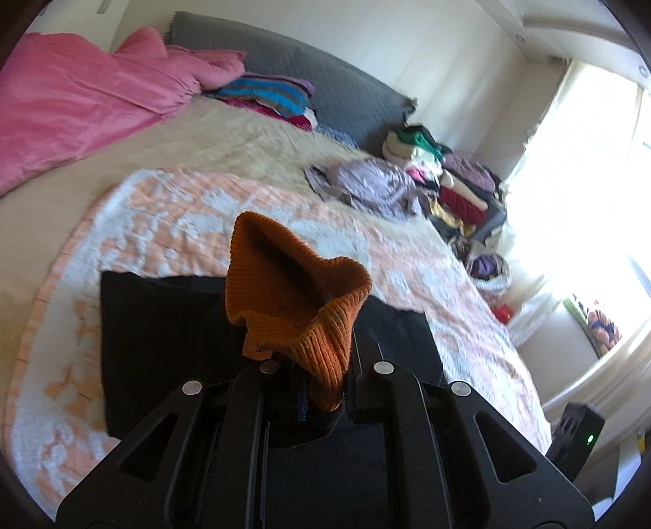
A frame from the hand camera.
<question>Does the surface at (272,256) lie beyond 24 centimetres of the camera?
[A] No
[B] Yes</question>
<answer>[A]</answer>
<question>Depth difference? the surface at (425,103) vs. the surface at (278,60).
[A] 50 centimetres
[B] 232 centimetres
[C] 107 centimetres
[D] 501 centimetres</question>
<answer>[A]</answer>
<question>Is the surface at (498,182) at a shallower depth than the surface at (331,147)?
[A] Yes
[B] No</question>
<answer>[B]</answer>
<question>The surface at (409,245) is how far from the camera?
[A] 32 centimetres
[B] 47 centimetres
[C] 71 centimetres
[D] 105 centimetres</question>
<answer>[C]</answer>
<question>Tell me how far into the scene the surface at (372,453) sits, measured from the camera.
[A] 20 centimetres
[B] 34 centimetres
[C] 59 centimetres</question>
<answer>[A]</answer>
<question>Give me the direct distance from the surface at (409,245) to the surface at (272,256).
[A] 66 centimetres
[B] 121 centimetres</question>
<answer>[A]</answer>
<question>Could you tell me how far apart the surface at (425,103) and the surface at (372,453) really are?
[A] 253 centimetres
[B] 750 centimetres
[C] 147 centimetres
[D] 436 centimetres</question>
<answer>[A]</answer>
